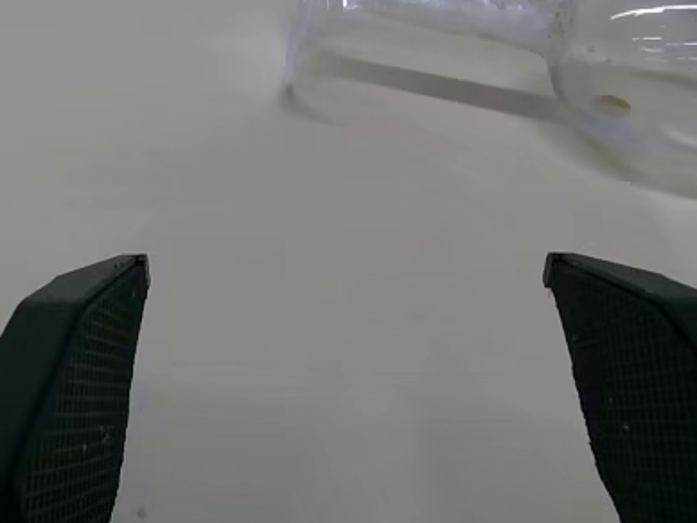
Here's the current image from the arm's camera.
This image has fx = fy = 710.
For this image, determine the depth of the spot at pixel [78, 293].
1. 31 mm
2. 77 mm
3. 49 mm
2. 77 mm
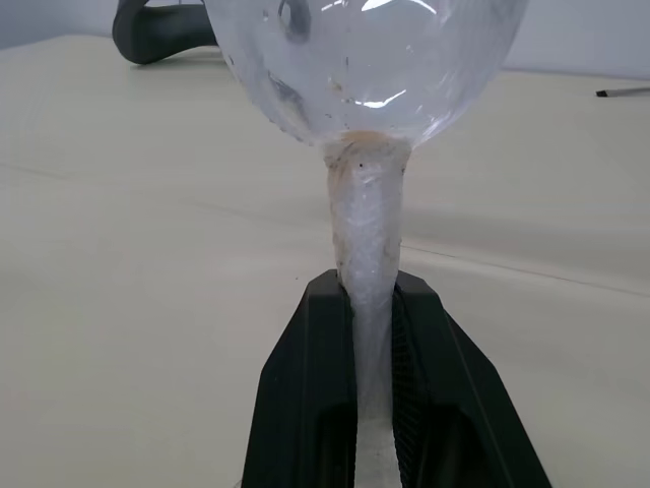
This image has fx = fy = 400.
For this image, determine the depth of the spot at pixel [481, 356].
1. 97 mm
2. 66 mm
2. 66 mm
